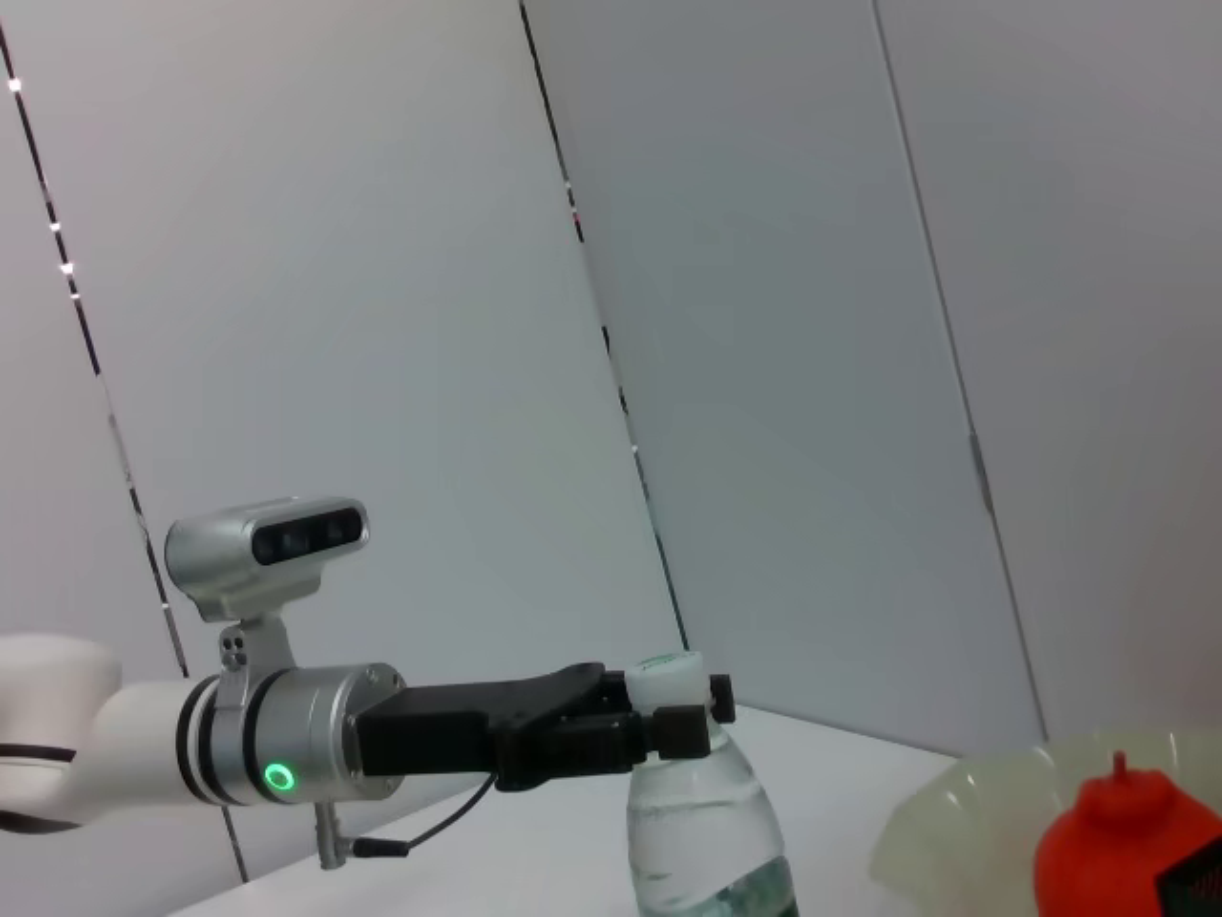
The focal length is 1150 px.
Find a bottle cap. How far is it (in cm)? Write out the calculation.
Pixel: (673, 679)
Edges: (626, 688), (707, 677)
Apparent size = √((707 − 626)² + (688 − 677)²) = 82 px
Real size ≈ 3.1 cm
Depth = focal length × real size ÷ apparent size = 1150 × 3.1 ÷ 82 = 43.5 cm
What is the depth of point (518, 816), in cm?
85.8
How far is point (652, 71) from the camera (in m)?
0.858
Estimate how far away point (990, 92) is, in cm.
60.1
